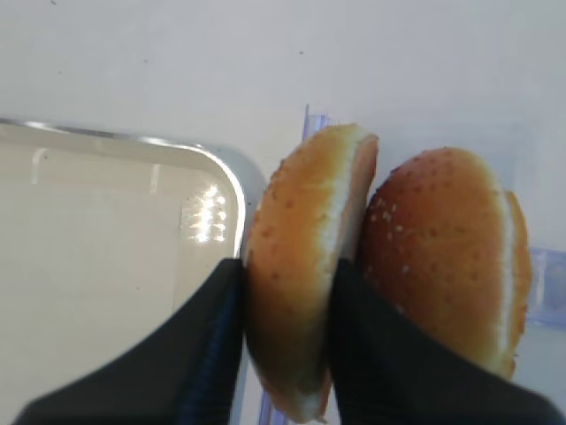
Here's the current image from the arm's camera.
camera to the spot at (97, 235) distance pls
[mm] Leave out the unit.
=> 216
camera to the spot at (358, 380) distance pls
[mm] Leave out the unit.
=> 81
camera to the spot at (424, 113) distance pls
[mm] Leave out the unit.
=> 204
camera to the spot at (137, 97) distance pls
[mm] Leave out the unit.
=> 216
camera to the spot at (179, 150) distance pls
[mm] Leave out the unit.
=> 198
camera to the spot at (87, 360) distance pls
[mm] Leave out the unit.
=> 217
